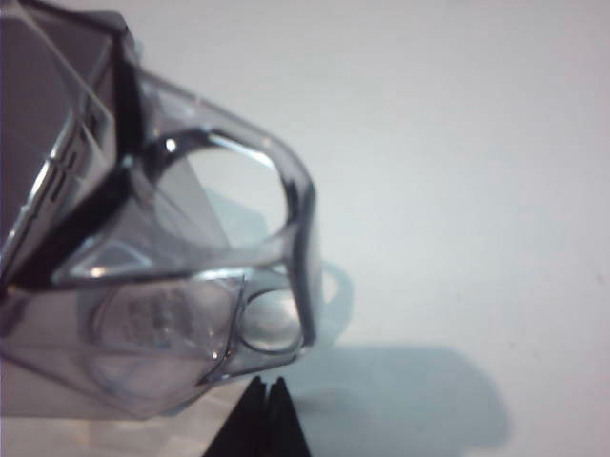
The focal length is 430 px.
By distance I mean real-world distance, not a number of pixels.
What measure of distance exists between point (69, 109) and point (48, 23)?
68 mm

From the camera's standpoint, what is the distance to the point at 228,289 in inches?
6.46

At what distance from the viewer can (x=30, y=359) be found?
16.0 cm

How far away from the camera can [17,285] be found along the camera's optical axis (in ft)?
0.557

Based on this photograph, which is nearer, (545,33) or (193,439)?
(193,439)

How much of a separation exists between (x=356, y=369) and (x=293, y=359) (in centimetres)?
2.2

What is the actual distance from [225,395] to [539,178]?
0.142m

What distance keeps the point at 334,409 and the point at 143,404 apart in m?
0.065

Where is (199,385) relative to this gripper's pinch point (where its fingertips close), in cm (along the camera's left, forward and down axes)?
(2.9, 5.4, 1.7)

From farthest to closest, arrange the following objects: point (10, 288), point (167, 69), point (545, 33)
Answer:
point (167, 69) → point (545, 33) → point (10, 288)

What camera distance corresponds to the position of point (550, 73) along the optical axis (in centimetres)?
19.3

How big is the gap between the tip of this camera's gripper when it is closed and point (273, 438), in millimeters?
16

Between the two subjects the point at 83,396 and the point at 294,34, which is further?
the point at 294,34

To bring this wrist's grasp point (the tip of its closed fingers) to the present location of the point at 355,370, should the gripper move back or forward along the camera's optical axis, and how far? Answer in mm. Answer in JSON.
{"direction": "forward", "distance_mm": 49}

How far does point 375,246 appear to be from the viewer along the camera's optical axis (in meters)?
0.165

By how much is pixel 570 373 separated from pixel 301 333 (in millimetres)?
87

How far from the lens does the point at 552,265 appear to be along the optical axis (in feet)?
0.503

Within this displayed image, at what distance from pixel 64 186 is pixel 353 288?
131 millimetres

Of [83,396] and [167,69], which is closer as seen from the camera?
[83,396]

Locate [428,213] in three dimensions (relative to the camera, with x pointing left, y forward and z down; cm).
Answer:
(-4.6, 16.9, -0.5)

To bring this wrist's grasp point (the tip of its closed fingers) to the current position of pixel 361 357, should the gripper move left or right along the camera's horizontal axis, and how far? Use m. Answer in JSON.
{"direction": "right", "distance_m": 0.026}

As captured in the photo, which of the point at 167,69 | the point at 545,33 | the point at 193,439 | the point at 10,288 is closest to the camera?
the point at 193,439

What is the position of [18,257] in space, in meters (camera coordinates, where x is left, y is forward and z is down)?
(0.112, 0.167, 0.012)

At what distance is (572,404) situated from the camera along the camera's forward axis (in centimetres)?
13.3

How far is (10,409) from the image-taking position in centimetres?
15.4

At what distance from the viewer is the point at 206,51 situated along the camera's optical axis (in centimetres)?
22.9

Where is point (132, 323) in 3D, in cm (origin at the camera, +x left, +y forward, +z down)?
(6.7, 16.2, 3.6)
